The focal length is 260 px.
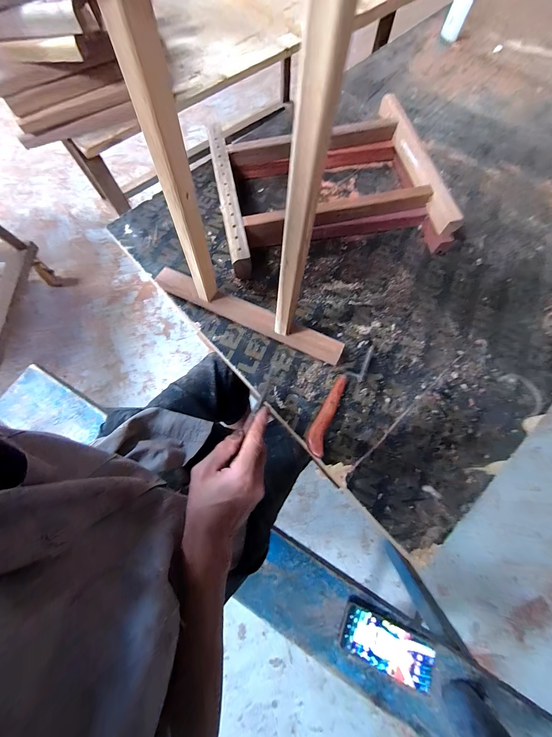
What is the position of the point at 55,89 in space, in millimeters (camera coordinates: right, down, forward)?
(-420, -529, 476)

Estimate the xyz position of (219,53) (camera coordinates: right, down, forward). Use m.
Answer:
(-0.142, -0.784, 0.636)

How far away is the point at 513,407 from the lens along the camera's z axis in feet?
1.32

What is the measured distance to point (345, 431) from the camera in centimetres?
39.5

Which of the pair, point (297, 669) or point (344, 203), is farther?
point (297, 669)

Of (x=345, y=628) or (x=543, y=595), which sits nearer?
(x=345, y=628)

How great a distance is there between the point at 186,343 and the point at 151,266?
731mm

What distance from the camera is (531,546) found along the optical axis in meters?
0.92

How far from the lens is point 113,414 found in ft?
1.74

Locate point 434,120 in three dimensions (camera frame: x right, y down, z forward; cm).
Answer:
(34.5, -54.3, 57.9)

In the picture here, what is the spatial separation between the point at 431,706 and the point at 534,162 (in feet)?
3.38

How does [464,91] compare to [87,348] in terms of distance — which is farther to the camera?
[87,348]

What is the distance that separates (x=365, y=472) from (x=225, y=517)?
20.5 cm

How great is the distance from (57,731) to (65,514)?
127 millimetres

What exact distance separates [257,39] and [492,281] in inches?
31.98

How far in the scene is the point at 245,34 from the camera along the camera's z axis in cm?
65.1

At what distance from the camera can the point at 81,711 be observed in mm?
157

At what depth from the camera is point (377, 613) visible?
1.654ft

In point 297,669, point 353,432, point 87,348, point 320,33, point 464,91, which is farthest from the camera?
point 87,348

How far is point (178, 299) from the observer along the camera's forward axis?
0.45 metres

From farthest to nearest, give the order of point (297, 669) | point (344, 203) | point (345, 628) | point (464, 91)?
point (297, 669)
point (464, 91)
point (345, 628)
point (344, 203)

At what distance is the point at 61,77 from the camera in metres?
0.47

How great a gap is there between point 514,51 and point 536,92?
13.5cm
